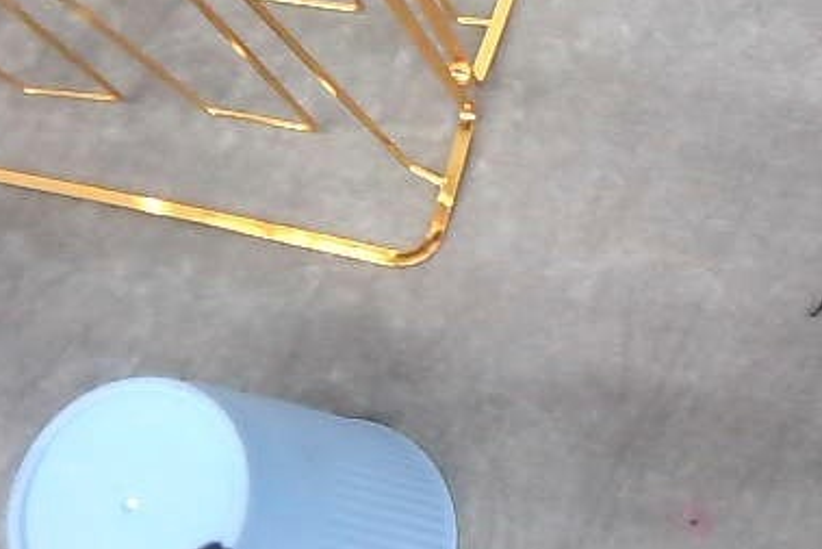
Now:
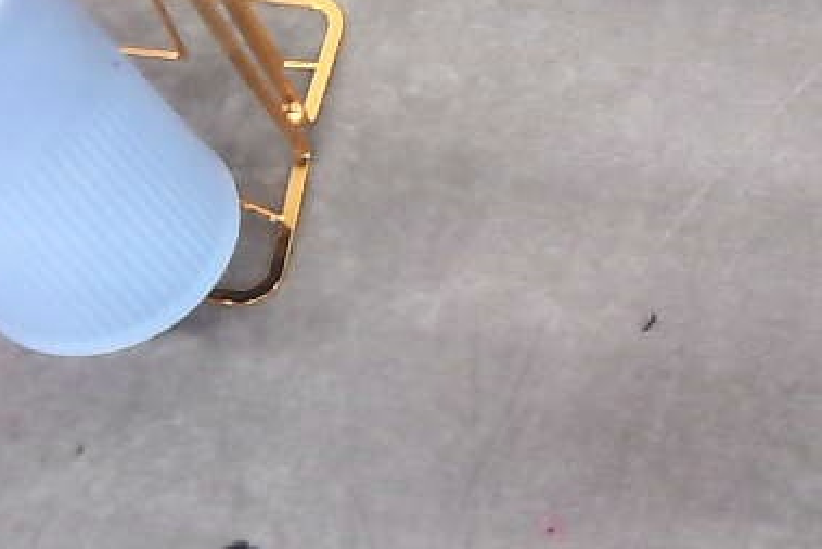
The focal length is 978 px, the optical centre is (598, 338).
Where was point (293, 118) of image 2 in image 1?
[460, 78]
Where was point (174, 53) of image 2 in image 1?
[351, 5]
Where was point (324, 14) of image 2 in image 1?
out of view
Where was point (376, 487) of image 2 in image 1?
[518, 459]
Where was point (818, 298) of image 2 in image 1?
out of view
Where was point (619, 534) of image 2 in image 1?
[767, 535]
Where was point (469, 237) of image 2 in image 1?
[630, 205]
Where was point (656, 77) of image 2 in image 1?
out of view
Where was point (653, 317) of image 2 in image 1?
out of view
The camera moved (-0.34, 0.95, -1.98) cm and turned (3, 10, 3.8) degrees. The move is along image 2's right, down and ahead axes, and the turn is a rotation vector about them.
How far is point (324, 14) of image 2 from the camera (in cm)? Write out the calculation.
Same point in image 1: out of view, so can't triangulate
Estimated depth ≈ 38.5 cm
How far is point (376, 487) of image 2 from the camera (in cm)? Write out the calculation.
Same point in image 1: (518, 459)
Lens distortion: small
Without the rotation = (518, 459) rotated by (-3, -10, -3.8) degrees = (351, 527)
Disparity in y = 527 − 487 = 40 px
Pixels from centre = 527 − 338 = 189 px
Depth = (focal length × move down − pixels from centre × move ahead) ÷ disparity = (978 × 0.95 − 189 × (-1.98)) ÷ 40 = (929.1 − (-374.22)) ÷ 40 = 1303.32 ÷ 40 = 32.6 cm
